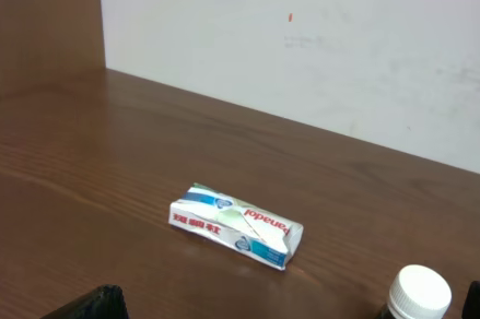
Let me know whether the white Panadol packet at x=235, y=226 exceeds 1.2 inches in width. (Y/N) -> Y
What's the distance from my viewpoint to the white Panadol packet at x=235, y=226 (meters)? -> approximately 0.323 meters
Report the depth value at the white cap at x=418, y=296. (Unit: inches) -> approximately 7.2 inches
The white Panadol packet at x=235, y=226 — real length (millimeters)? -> approximately 125 millimeters
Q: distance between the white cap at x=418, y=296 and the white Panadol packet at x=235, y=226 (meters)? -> approximately 0.183 meters
